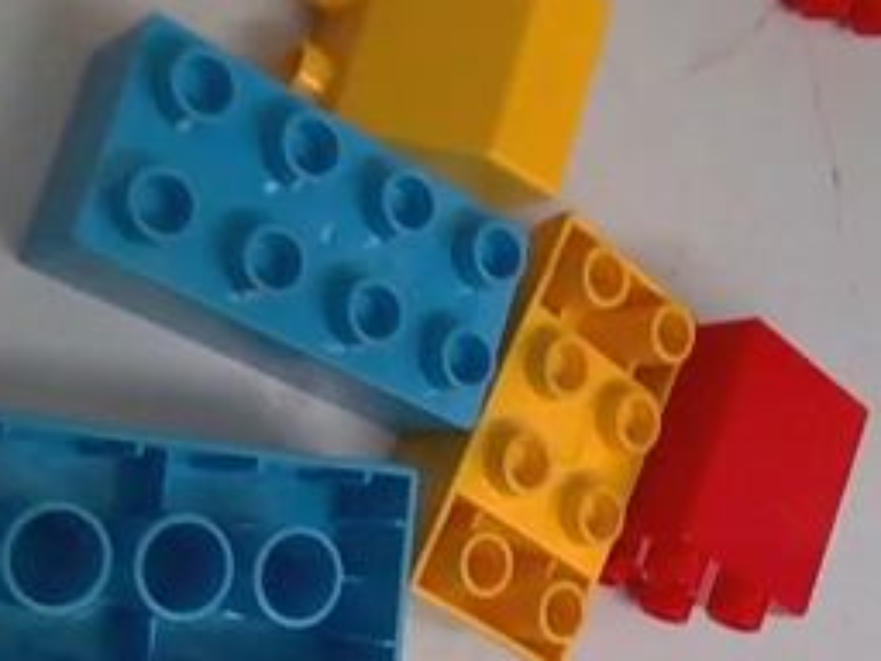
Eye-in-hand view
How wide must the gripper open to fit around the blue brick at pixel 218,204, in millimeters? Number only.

33

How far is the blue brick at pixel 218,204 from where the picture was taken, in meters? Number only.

0.170

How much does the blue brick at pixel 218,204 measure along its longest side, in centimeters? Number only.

6.6

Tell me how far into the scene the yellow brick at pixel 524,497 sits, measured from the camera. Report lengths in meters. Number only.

0.194

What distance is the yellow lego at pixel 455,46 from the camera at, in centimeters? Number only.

18.4

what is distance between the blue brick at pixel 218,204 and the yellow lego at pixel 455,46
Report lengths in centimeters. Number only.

4.1

